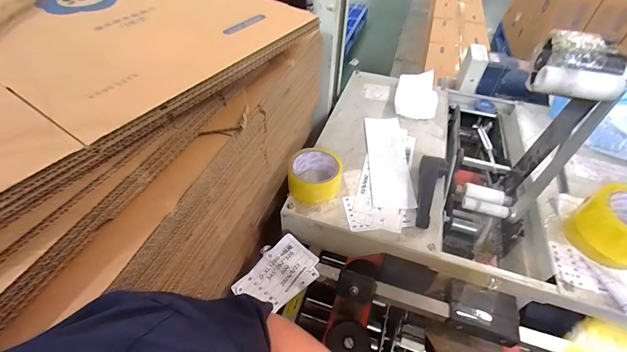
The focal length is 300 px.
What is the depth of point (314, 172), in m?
0.51
